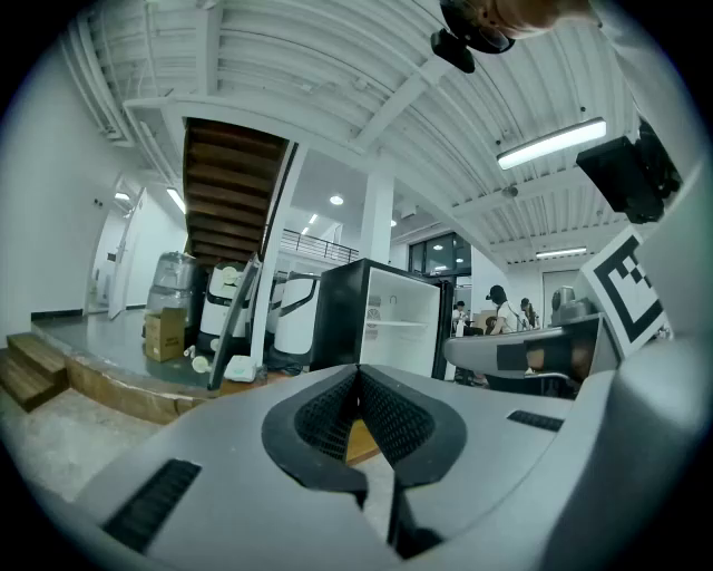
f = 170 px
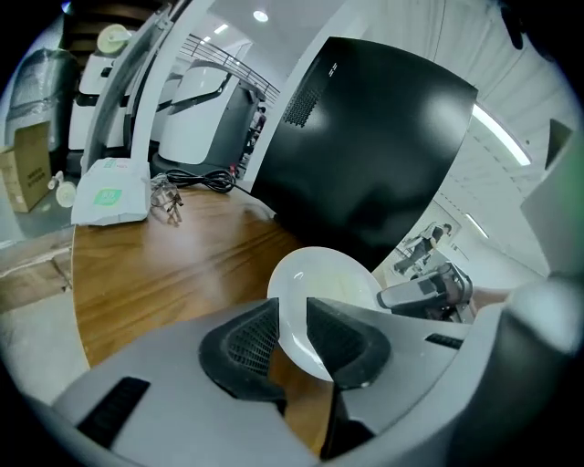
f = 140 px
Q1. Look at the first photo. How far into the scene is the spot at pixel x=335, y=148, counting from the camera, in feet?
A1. The camera sees the spot at pixel x=335, y=148 at a depth of 6.5 ft.

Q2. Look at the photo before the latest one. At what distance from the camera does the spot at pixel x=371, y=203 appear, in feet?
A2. The spot at pixel x=371, y=203 appears at a camera distance of 7.3 ft.

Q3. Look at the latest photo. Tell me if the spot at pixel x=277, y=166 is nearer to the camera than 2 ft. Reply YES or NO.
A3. YES

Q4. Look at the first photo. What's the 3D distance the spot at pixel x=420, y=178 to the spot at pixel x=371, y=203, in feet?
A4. Taking depth into account, the spot at pixel x=420, y=178 and the spot at pixel x=371, y=203 are 4.9 ft apart.

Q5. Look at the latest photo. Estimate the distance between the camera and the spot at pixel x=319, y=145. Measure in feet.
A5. Relative to the camera, the spot at pixel x=319, y=145 sits at a depth of 0.9 ft.

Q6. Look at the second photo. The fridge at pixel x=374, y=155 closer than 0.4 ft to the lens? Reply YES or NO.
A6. NO

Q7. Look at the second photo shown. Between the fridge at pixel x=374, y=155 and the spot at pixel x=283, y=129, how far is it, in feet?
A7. The actual distance between the spot at pixel x=283, y=129 and the fridge at pixel x=374, y=155 is close to 0.8 ft.

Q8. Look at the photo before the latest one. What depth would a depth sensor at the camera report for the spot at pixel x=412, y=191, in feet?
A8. The spot at pixel x=412, y=191 has a depth from the camera of 9.2 ft.

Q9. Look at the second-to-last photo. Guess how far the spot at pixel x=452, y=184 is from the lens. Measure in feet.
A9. The z-distance from the camera to the spot at pixel x=452, y=184 is 9.5 ft.

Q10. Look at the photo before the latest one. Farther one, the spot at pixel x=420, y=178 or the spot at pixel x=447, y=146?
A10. Of the two, the spot at pixel x=420, y=178 and the spot at pixel x=447, y=146, the farther is the spot at pixel x=420, y=178.

